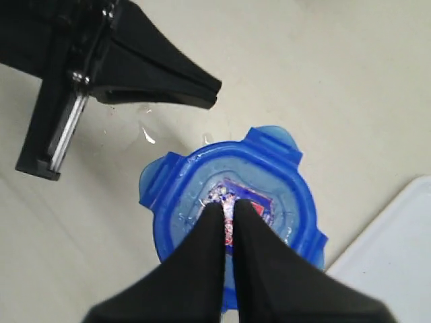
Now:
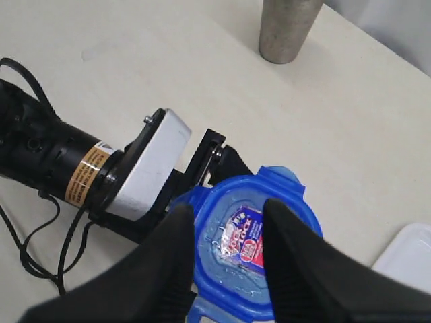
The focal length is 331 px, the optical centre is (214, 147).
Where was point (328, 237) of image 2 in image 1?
[328, 189]
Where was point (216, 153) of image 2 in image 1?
moved
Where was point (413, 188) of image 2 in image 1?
[429, 137]
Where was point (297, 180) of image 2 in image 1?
[294, 145]
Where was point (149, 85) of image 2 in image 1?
hidden
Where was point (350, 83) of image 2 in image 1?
[373, 9]
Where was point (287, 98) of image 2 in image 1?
[297, 27]
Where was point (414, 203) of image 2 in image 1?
[428, 153]
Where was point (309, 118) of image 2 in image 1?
[320, 53]
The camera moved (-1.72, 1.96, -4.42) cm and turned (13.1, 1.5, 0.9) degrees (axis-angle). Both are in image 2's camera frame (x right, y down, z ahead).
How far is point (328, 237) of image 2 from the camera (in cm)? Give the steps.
Same point in image 1: (328, 189)
Lens distortion: small
Without the rotation = (328, 189) rotated by (-13.1, -1.5, -0.9) degrees = (326, 267)
Parallax in y = 267 - 237 = 30 px
Pixels from centre = 267 - 147 = 120 px
Depth = (focal length * move down - pixels from centre * move ahead) / parallax = (331 * 1.96 - 120 * (-4.42)) / 30 = (648.76 - (-530.4)) / 30 = 1179.16 / 30 = 39.3 cm
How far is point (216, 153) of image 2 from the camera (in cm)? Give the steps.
Same point in image 1: it moved, so can't triangulate
Estimated depth: about 25.9 cm
